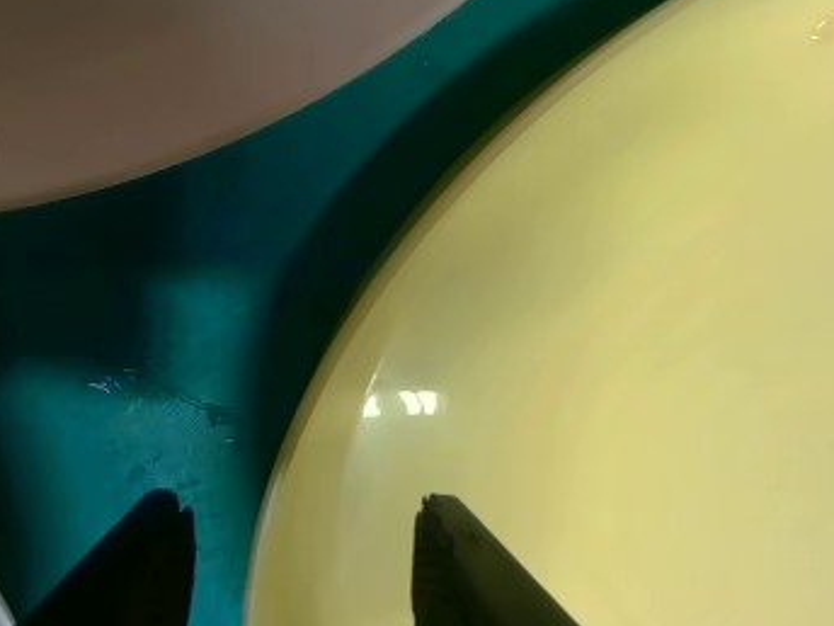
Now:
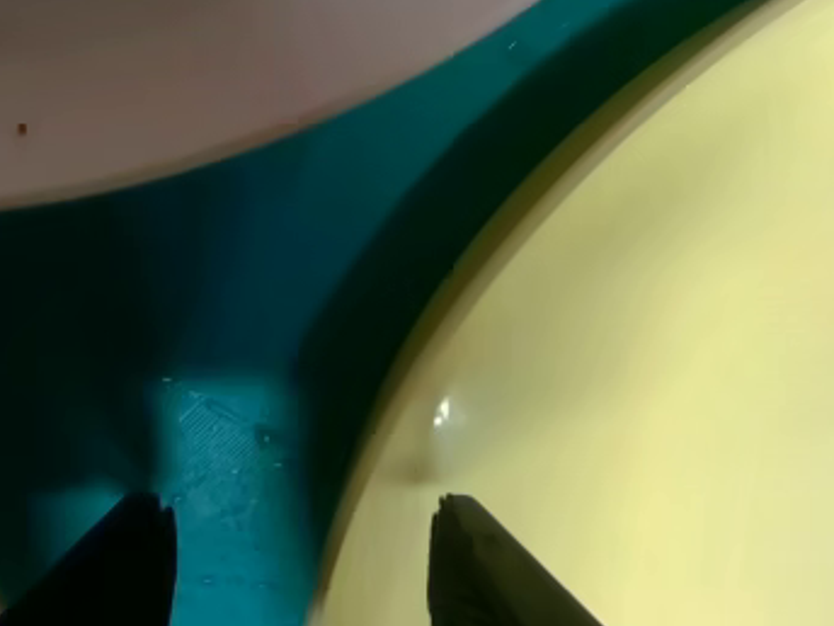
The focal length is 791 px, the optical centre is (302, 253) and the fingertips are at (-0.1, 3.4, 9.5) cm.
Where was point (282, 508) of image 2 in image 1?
[233, 479]
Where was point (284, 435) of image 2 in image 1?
[233, 413]
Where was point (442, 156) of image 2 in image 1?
[365, 162]
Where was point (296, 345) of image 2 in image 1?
[242, 331]
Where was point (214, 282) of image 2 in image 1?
[165, 277]
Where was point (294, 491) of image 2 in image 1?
[243, 464]
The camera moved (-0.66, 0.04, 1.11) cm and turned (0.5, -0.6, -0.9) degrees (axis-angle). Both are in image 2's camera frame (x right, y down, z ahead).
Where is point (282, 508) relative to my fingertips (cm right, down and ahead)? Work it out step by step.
In image 1: (233, 479)
Lens distortion: small
With the camera's turn undone = (233, 479) rotated by (-0.5, 0.6, 0.9) degrees = (238, 485)
Parallax in x = 238 - 282 = -44 px
Pixels from centre = 238 - 302 = -64 px
Depth = (focal length * move right - pixels from centre * move ahead) / parallax = (791 * (-0.66) - (-64) * 1.11) / (-44) = (-522.06 - (-71.04)) / (-44) = -451.02 / (-44) = 10.3 cm
Right of the camera = (x - centre x) * depth / focal length = (282 - 302) * 10.3 / 791 = -0.3 cm
Down from the camera = (y - centre y) * depth / focal length = (508 - 253) * 10.3 / 791 = 3.3 cm
From the fingertips = (right, down, depth) - fingertips = (-0.3, 3.3, 10.3) - (-0.1, 3.4, 9.5) = (-0.2, -0.1, 0.8) cm
Would the fingertips close on that exact spot? maybe
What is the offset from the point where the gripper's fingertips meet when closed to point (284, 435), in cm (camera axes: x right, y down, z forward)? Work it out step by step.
In image 1: (233, 413)
Lens distortion: small
With the camera's turn undone = (233, 413) rotated by (-0.5, 0.6, 0.9) degrees = (239, 419)
Parallax in x = 239 - 284 = -45 px
Pixels from centre = 239 - 302 = -63 px
Depth = (focal length * move right - pixels from centre * move ahead) / parallax = (791 * (-0.66) - (-63) * 1.11) / (-45) = (-522.06 - (-69.93)) / (-45) = -452.13 / (-45) = 10.0 cm
Right of the camera = (x - centre x) * depth / focal length = (284 - 302) * 10.0 / 791 = -0.2 cm
Down from the camera = (y - centre y) * depth / focal length = (435 - 253) * 10.0 / 791 = 2.3 cm
From the fingertips = (right, down, depth) - fingertips = (-0.2, 2.3, 10.0) - (-0.1, 3.4, 9.5) = (-0.1, -1.1, 0.5) cm
Would the fingertips close on that exact spot? maybe
